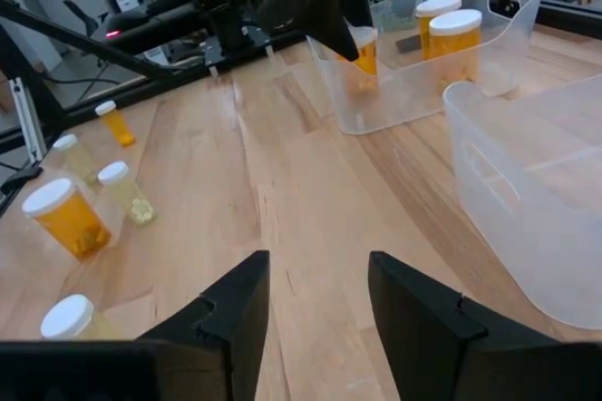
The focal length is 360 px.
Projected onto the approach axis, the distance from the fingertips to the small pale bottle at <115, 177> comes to 21.1 cm.
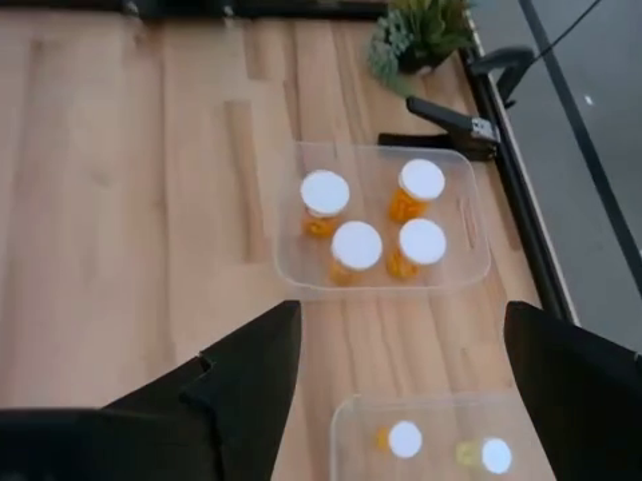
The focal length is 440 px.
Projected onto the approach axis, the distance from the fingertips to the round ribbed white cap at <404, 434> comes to 17.3 cm.
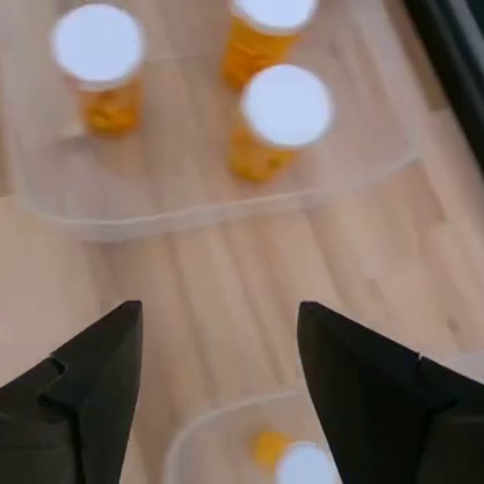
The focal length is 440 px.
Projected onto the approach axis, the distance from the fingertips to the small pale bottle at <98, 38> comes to 14.8 cm.
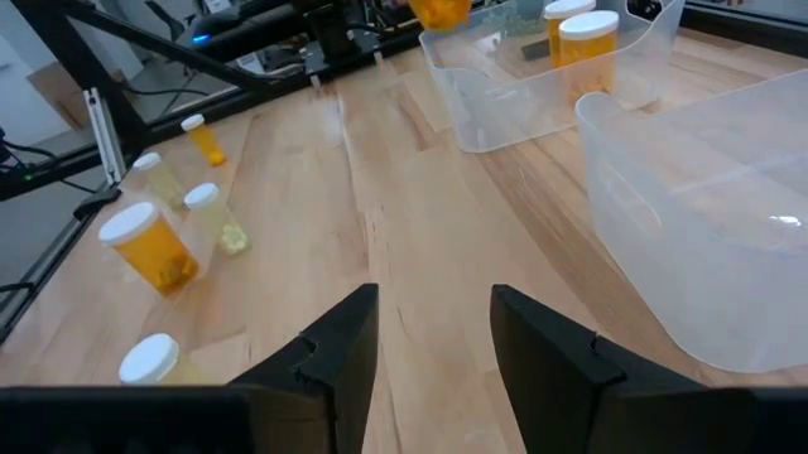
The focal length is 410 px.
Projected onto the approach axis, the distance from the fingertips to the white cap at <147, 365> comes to 6.1 cm.
